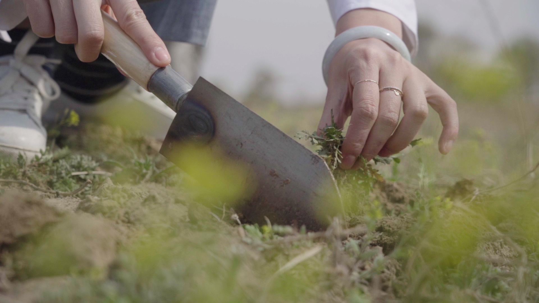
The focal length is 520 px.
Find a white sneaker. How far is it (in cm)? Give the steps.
Location: (121, 110)
Edges: (50, 105), (175, 115)
Size in the image = sqrt((175 - 50)**2 + (115 - 105)**2) = 125 px
Physical size ~ 14.8 cm
Distance from the camera = focal length * physical size / size in the image = 520 * 14.8 / 125 = 61.6 cm
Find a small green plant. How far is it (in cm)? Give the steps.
Location: (336, 156)
Edges: (298, 132), (383, 178)
Size in the image = sqrt((383 - 298)**2 + (178 - 132)**2) = 97 px
Physical size ~ 7.2 cm
Distance from the camera = focal length * physical size / size in the image = 520 * 7.2 / 97 = 38.6 cm
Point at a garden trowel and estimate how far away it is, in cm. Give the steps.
Location: (234, 141)
Edges: (104, 38), (329, 219)
Size in the image = sqrt((329 - 104)**2 + (219 - 38)**2) = 289 px
Physical size ~ 20.6 cm
Distance from the camera = focal length * physical size / size in the image = 520 * 20.6 / 289 = 37.1 cm
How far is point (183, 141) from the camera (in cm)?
38.3
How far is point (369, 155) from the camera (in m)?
0.39
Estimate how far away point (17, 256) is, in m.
0.28
